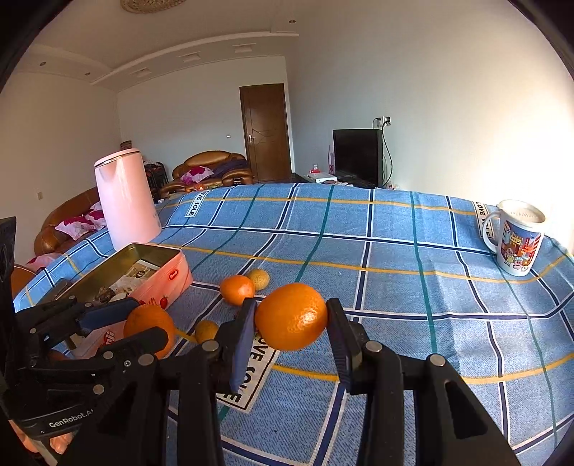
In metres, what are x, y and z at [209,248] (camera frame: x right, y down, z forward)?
(-0.138, 0.002, 0.361)

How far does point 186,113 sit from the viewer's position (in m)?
3.324

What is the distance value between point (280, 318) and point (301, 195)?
34.5 centimetres

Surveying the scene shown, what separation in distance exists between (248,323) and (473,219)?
0.416m

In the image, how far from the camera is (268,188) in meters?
0.452

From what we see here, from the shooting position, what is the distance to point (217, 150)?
3.837 metres

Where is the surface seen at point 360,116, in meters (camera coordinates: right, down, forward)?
(0.650, -1.206, 1.710)

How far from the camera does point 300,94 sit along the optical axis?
3056mm

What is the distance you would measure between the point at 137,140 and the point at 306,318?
15.988 ft

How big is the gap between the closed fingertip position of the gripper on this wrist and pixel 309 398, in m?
0.079

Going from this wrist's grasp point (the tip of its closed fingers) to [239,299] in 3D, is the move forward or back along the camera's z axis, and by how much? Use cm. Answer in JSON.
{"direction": "forward", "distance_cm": 9.5}

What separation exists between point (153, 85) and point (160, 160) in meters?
1.663

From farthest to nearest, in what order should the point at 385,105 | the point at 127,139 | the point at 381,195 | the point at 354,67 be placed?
1. the point at 127,139
2. the point at 354,67
3. the point at 385,105
4. the point at 381,195

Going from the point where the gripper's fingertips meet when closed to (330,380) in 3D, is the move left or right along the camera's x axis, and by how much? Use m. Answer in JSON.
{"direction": "right", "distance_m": 0.031}

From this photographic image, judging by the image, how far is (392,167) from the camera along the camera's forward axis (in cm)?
146.0

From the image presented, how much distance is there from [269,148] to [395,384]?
4623 mm

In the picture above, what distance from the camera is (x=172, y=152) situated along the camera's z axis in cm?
357.8

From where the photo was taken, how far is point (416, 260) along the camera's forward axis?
27.4 cm

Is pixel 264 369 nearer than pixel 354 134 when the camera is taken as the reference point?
Yes

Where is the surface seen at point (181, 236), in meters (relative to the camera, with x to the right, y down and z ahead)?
(-0.226, -0.023, 0.422)

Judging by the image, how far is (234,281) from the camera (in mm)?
230

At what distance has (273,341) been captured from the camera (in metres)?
0.104

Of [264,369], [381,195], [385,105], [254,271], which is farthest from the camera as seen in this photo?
[385,105]

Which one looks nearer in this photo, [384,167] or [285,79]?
[384,167]

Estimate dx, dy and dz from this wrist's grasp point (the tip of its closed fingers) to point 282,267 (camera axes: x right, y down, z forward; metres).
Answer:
(-0.011, -0.008, 0.165)

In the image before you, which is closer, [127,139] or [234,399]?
[234,399]

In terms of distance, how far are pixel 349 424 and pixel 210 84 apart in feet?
15.579
